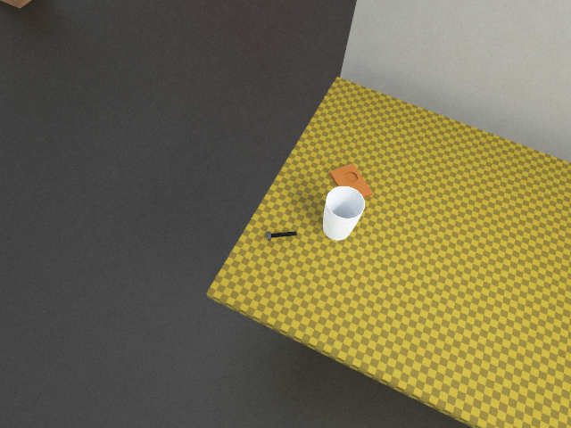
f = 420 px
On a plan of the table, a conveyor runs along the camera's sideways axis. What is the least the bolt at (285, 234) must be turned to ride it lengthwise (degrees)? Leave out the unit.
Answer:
8
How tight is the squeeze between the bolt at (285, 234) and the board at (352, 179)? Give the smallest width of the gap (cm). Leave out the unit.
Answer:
14
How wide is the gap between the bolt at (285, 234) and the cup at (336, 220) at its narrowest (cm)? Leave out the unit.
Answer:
6
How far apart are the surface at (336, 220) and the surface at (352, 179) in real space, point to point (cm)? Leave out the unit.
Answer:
18
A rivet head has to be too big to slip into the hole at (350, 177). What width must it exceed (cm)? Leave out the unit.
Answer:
3
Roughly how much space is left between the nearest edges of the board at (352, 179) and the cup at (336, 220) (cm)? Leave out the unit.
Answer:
3
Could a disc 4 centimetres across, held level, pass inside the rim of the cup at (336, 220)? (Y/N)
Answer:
Y
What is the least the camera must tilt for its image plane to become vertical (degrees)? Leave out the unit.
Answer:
59
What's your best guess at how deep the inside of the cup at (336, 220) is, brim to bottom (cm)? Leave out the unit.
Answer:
9
